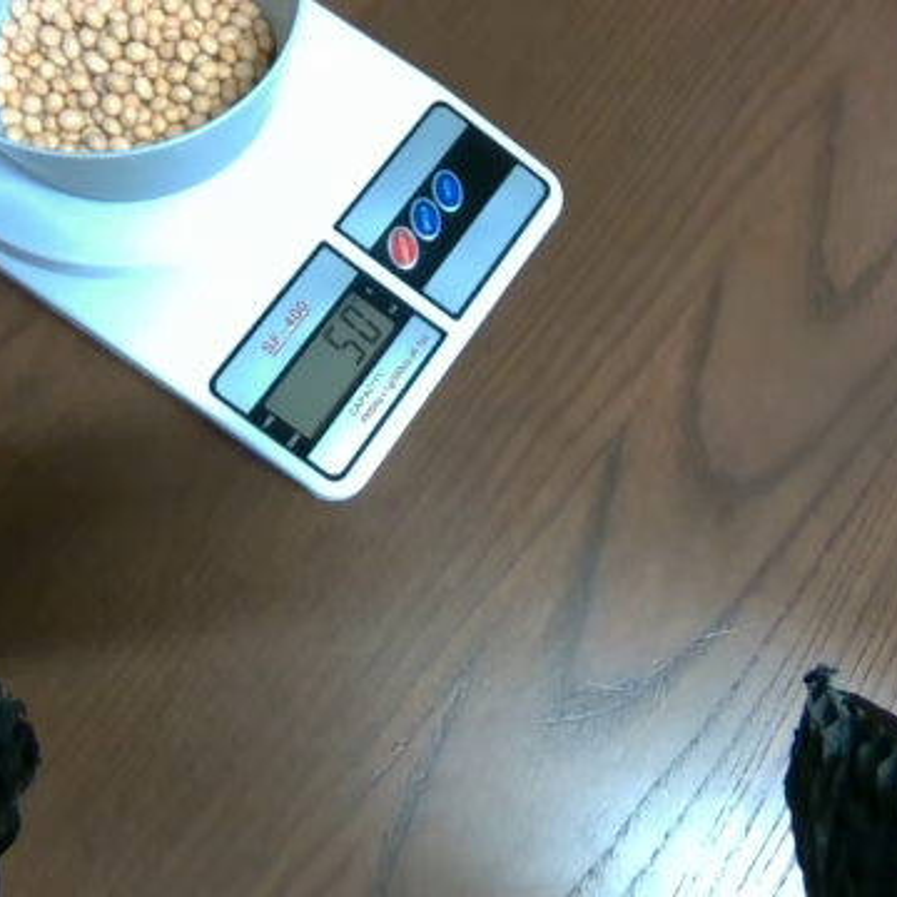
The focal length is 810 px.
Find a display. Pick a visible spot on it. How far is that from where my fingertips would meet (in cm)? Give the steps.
Where the fingertips would meet: pixel (411, 737), depth ≈ 9.5 cm
Display: pixel (352, 335), depth ≈ 28.2 cm
Forward = object depth − fingertip depth = 28.2 − 9.5 = 18.7 cm
Right of the fingertips ≈ -2.2 cm
Down from the fingertips ≈ -7.4 cm
Distance = √(forward² + right² + down²) = √(18.7² + (-2.2)² + (-7.4)²) = 20.2 cm
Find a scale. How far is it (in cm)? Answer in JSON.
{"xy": [292, 287], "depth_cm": 28.0}
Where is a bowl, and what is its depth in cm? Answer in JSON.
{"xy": [203, 150], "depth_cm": 23.2}
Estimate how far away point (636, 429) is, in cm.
30.7
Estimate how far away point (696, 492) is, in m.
0.304
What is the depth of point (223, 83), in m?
0.262
